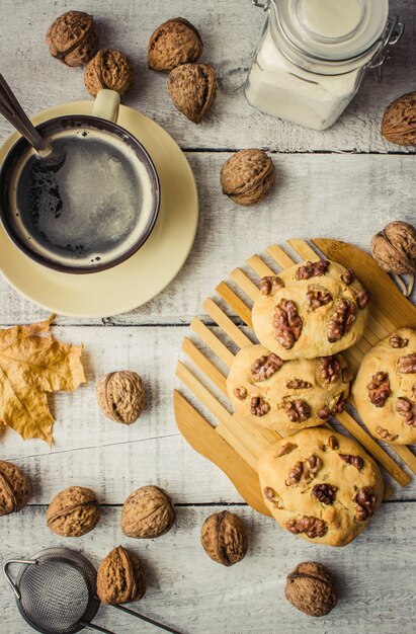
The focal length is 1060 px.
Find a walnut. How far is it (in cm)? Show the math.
Location: (120, 577)
Endpoints: (117, 604), (121, 546)
Size in the image = √((121 - 117)² + (604 - 546)²) = 58 px
Real size ≈ 4.1 cm
Depth = focal length · real size / size in the image = 1060 · 4.1 / 58 = 74.9 cm
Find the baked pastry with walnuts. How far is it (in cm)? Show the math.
Location: (287, 389)
Endpoints: (227, 384), (348, 393)
Size in the image = √((348 - 227)² + (393 - 384)²) = 121 px
Real size ≈ 8.5 cm
Depth = focal length · real size / size in the image = 1060 · 8.5 / 121 = 74.5 cm
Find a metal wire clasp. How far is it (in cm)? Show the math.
Location: (386, 45)
Endpoints: (376, 78), (398, 16)
Size in the image = √((398 - 376)² + (78 - 16)²) = 66 px
Real size ≈ 4.7 cm
Depth = focal length · real size / size in the image = 1060 · 4.7 / 66 = 75.5 cm
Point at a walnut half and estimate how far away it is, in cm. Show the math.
Location: (286, 323)
Endpoints: (284, 299), (288, 349)
Size in the image = √((288 - 284)² + (349 - 299)²) = 50 px
Real size ≈ 3.4 cm
Depth = focal length · real size / size in the image = 1060 · 3.4 / 50 = 72.1 cm
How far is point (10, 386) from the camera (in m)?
0.76
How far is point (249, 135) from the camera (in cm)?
77.8
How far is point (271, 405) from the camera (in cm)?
73.3
